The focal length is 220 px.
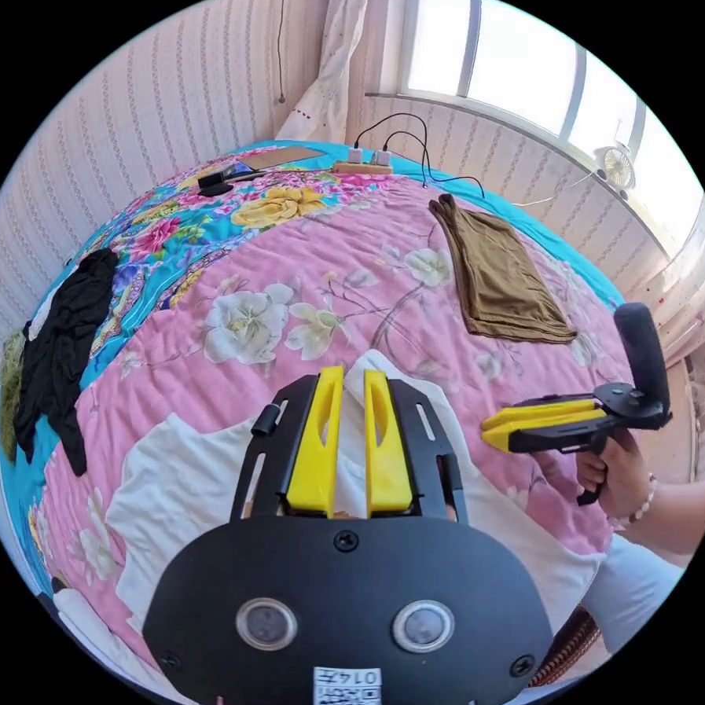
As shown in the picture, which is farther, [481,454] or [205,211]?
[205,211]

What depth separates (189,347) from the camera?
211 mm

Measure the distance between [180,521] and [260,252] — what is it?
35.8 cm

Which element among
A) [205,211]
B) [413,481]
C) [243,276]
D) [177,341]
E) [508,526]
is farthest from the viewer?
[205,211]

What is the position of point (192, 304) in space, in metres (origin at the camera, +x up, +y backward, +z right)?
(0.069, -0.256, -0.220)

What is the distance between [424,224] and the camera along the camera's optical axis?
0.366 metres

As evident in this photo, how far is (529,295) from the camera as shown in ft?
0.936

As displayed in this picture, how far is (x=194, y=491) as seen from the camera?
0.473 feet

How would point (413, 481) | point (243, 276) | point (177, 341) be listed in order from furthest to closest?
point (243, 276), point (177, 341), point (413, 481)

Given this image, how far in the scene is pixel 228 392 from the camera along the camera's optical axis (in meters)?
0.194

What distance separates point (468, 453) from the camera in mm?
178

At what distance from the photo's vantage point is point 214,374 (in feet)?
0.656

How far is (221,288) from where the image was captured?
26.0 cm

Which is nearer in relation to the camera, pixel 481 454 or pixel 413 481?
pixel 413 481

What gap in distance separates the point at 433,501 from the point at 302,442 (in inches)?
1.95

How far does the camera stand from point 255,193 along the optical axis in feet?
1.468

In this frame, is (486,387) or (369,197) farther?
(369,197)

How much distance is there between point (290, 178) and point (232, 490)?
0.700 metres

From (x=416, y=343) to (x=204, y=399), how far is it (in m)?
0.228

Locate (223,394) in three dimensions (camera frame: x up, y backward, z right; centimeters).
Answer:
(-3.9, -19.3, -12.6)

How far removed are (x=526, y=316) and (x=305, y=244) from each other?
1.168 feet

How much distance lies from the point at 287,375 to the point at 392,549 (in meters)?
0.186

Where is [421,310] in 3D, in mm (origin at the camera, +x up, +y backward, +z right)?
(51, -258, 83)
